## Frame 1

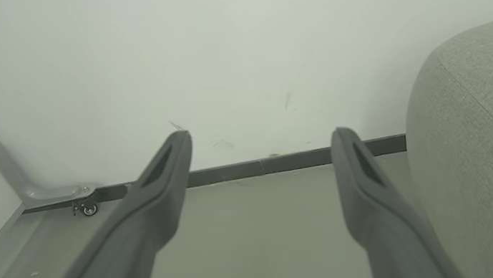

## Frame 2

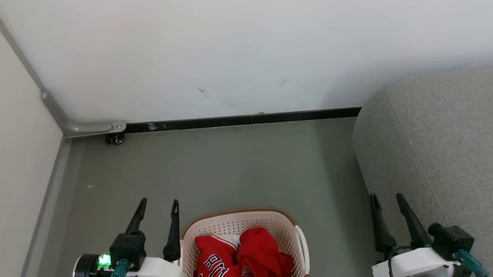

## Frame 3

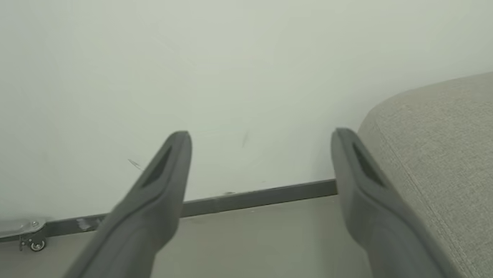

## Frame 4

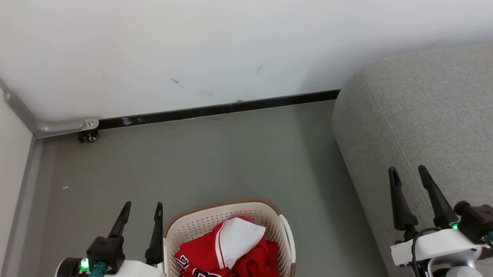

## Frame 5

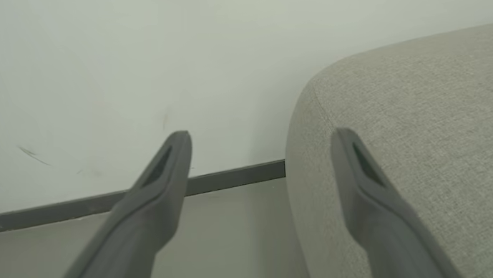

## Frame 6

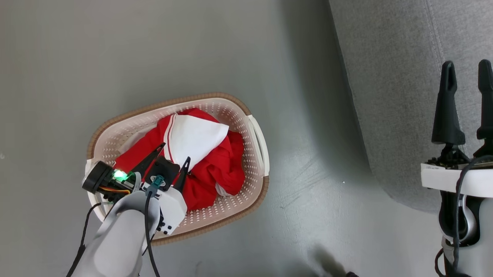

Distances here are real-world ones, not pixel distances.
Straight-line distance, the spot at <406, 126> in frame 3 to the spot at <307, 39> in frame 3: 31.8 cm.
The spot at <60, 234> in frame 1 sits 93.2 cm from the camera.
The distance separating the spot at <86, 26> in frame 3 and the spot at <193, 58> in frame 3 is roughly 21.6 cm.
